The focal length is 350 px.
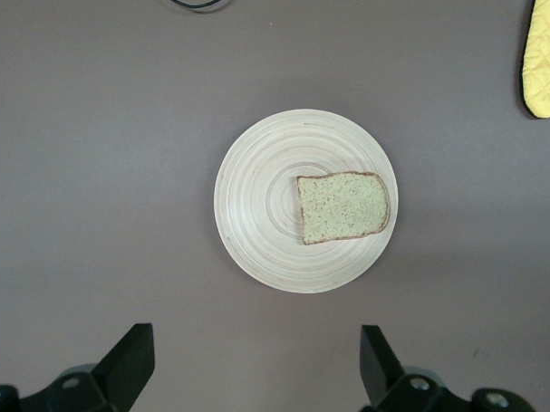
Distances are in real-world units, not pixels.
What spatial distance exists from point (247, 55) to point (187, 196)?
26.4 centimetres

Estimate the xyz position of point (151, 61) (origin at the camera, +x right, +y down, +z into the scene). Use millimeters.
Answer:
(-211, -248, 606)

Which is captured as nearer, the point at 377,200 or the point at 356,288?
the point at 377,200

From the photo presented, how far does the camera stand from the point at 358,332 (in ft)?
2.06

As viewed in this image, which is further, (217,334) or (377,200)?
(217,334)

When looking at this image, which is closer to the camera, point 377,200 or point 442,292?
point 377,200

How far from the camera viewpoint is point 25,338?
650mm

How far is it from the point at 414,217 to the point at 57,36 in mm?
692

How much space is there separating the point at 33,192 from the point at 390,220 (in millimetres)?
627

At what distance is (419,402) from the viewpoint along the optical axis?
0.310 feet

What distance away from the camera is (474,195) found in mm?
602

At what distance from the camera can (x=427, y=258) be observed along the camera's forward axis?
61.4 centimetres

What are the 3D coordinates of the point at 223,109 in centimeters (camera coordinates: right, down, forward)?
(-8.9, -16.7, 61.0)

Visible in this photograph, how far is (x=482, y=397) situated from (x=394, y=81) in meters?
0.58

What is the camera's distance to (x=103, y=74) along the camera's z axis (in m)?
0.61

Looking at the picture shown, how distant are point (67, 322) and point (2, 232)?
0.20m

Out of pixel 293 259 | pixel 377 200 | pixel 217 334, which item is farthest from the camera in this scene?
pixel 217 334

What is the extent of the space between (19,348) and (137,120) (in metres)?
0.48

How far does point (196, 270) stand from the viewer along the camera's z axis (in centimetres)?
63.1

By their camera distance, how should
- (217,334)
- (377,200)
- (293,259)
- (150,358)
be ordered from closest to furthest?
(150,358), (377,200), (293,259), (217,334)

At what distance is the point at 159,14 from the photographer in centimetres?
59.9

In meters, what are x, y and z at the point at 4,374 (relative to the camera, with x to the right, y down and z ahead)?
(-0.508, 0.317, 0.656)

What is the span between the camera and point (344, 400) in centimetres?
63.7
